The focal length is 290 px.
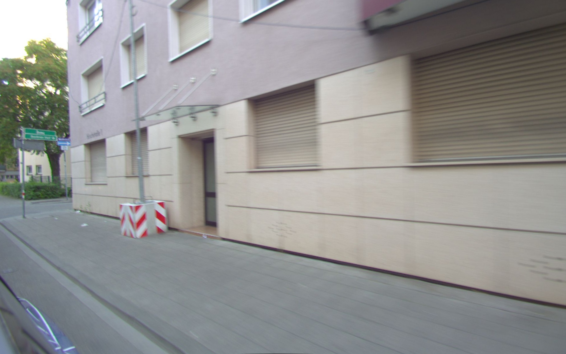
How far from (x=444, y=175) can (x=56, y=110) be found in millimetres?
29336

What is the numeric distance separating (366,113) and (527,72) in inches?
66.9

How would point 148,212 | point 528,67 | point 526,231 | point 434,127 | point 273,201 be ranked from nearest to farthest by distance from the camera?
point 526,231
point 528,67
point 434,127
point 273,201
point 148,212

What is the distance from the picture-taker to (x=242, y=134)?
5652 mm

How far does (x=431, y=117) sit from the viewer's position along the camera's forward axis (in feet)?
12.3

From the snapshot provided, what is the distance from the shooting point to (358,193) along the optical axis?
4.07 meters

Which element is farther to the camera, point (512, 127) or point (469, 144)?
point (469, 144)

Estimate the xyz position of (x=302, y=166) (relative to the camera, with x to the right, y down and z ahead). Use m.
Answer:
(0.40, -0.15, 4.90)

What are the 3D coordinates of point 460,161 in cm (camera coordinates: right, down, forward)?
(202, -16, 327)

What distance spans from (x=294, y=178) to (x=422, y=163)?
194 centimetres

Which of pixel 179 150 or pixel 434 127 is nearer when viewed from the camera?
pixel 434 127

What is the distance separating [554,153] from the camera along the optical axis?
2935 millimetres

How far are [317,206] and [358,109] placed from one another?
1508 millimetres

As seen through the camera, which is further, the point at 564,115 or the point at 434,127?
the point at 434,127

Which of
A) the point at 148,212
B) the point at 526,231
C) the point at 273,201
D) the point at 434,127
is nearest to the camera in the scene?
the point at 526,231

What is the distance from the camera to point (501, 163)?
3.02m

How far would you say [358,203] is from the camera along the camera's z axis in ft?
13.3

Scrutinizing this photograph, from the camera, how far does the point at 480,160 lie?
3.17 m

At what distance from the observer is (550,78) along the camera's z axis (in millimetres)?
2975

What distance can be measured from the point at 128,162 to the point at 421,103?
8.68 metres

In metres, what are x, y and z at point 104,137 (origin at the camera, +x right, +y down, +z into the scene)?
(-6.17, -1.32, 10.42)

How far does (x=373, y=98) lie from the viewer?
3896mm

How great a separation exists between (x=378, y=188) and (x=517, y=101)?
67.7 inches
